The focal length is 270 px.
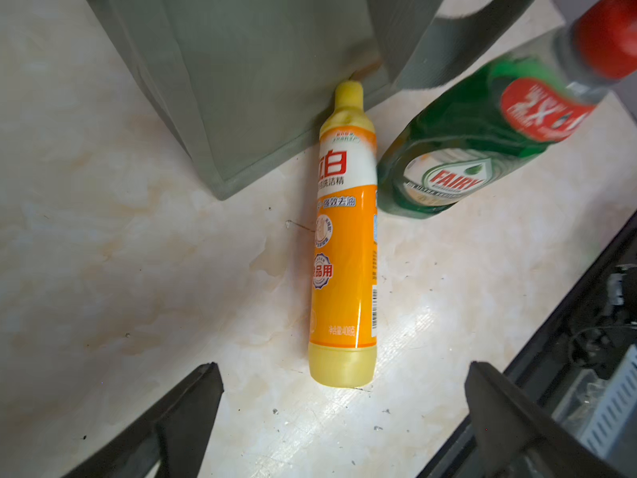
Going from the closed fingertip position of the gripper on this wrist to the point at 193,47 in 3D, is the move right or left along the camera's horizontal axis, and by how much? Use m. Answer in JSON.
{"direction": "left", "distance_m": 0.058}

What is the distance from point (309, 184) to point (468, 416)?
0.854ft

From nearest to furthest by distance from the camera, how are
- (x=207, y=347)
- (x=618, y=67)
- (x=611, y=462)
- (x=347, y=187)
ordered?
(x=618, y=67) < (x=347, y=187) < (x=207, y=347) < (x=611, y=462)

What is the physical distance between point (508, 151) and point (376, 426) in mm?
229

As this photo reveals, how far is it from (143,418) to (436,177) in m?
0.193

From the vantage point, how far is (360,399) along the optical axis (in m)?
0.238

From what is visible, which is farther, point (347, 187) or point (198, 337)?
point (198, 337)

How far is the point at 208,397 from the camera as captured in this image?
95 millimetres

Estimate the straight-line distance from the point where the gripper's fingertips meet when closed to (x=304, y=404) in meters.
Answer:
0.158

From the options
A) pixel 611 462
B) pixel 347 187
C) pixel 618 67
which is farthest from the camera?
pixel 611 462

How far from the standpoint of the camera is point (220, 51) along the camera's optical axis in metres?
0.117

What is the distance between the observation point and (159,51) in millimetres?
102

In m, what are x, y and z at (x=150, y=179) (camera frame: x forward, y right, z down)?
(0.237, -0.140, -0.048)

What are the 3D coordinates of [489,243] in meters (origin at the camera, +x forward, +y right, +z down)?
(0.286, 0.195, 0.004)

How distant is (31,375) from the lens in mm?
204

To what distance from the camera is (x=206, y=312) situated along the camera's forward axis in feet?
0.749

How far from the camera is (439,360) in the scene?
25.5 cm

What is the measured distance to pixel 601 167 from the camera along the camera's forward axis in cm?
33.8

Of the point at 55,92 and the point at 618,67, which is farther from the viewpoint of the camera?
the point at 55,92

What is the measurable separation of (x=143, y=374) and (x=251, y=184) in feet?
0.529

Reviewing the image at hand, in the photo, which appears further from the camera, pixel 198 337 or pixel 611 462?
pixel 611 462

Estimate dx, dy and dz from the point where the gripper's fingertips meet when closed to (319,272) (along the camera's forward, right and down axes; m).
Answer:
(0.111, -0.007, -0.024)

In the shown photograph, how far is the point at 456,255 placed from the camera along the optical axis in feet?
0.904

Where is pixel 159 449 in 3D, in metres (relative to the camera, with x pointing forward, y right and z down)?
(0.072, -0.039, 0.049)

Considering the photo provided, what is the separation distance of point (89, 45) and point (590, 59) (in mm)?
355

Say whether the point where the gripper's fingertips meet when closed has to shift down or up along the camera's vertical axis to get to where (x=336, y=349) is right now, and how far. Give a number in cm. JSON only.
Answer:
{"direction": "down", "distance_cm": 2.7}

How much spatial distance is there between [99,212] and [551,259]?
0.460 m
